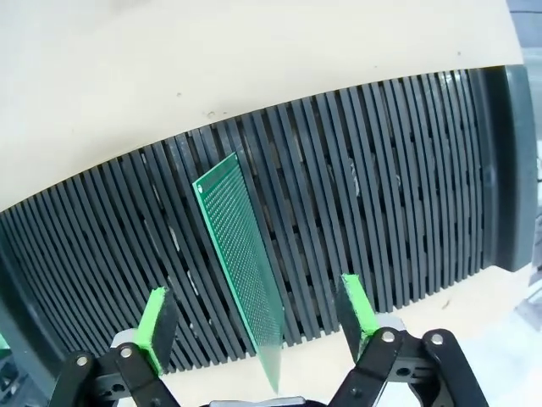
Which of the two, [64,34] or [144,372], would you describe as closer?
[144,372]

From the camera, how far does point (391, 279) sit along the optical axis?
0.221m

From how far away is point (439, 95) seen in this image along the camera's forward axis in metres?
0.184

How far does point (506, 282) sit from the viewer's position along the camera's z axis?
0.268 meters

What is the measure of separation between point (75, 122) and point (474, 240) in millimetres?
324

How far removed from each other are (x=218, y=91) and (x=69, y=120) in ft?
0.371

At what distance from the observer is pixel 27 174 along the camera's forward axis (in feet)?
0.610

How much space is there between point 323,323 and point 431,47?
0.232m

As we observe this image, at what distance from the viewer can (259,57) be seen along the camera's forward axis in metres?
0.185

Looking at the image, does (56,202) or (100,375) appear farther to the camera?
(56,202)

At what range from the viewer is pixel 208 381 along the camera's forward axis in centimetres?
24.4

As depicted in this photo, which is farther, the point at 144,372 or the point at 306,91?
the point at 306,91

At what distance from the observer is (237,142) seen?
0.179 metres

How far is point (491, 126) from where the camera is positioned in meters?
0.189

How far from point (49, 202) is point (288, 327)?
199 millimetres

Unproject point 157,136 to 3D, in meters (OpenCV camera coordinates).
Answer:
(-0.078, -0.050, 0.193)

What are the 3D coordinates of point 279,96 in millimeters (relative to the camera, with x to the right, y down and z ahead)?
(4, -76, 194)
